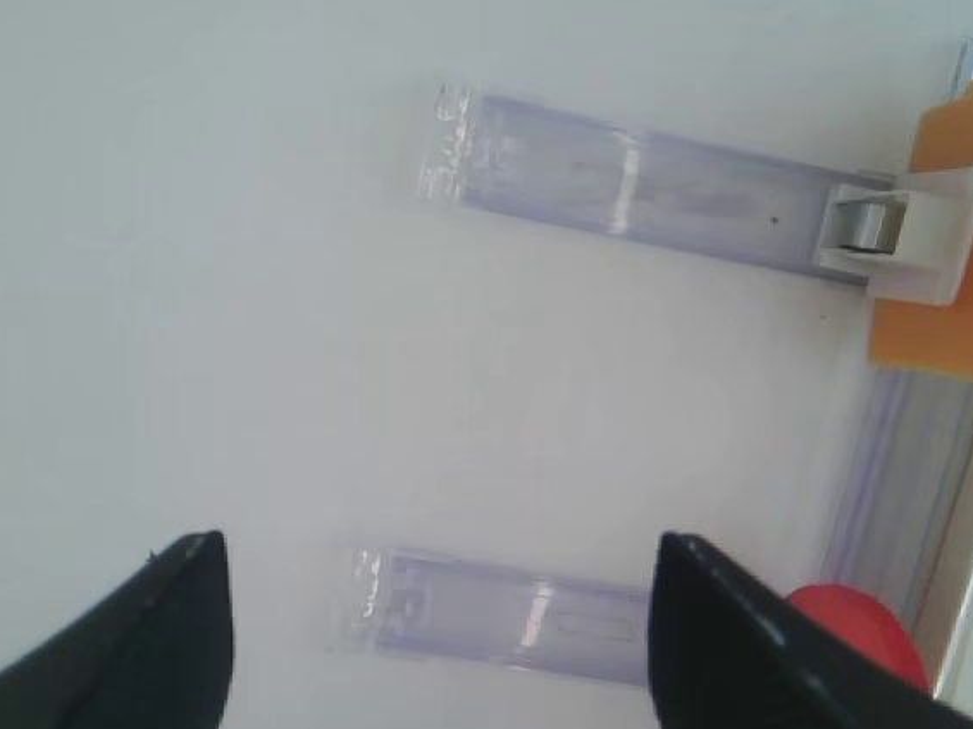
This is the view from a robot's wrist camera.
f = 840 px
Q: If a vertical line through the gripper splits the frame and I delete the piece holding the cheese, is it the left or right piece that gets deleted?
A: right
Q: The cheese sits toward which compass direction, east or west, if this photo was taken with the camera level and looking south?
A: west
